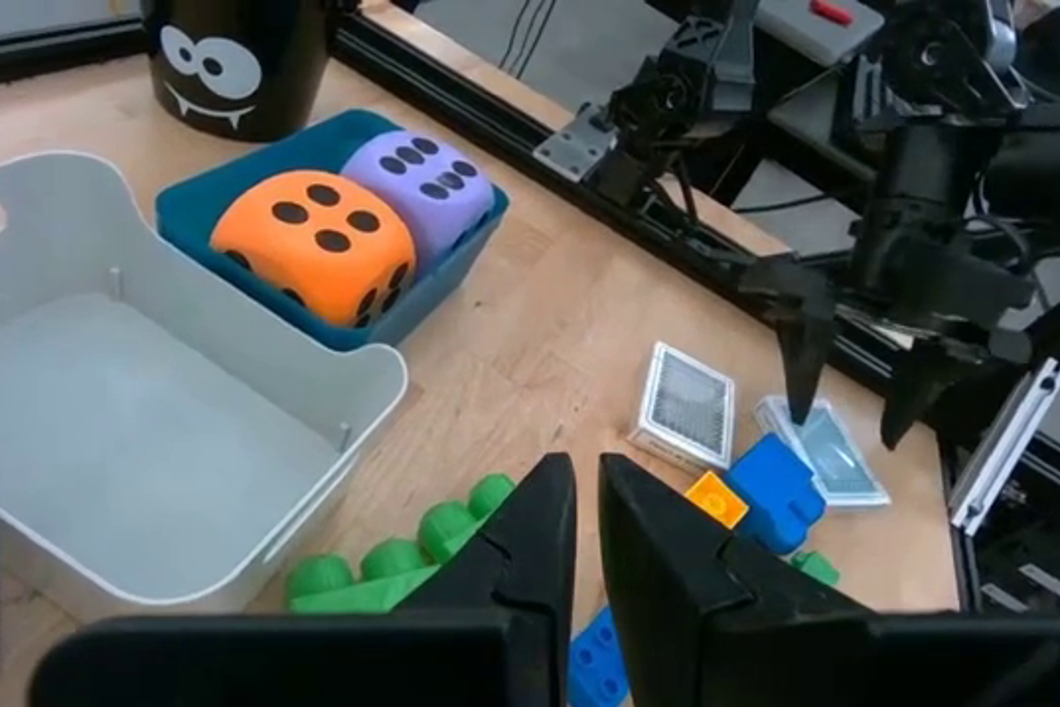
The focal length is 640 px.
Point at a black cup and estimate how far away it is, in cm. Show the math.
Location: (237, 50)
Edges: (151, 70), (322, 70)
Size in pixels = 322 - 151 = 171 px
Real size ~ 11.2 cm
Depth = focal length * real size / size in pixels = 640 * 11.2 / 171 = 41.9 cm
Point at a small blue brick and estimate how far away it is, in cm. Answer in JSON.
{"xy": [599, 674], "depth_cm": 28.2}
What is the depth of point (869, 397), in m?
0.565
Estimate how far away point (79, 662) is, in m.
0.036
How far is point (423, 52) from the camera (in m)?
0.637
